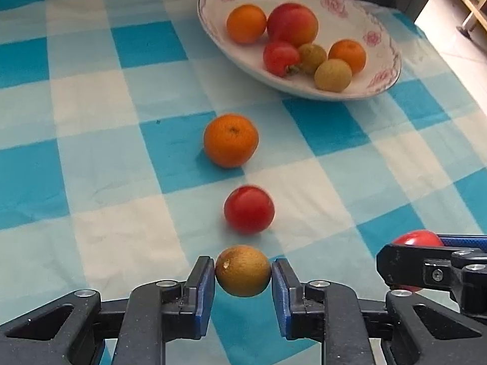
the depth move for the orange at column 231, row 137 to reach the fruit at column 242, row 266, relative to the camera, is closer
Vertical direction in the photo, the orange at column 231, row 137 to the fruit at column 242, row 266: down.
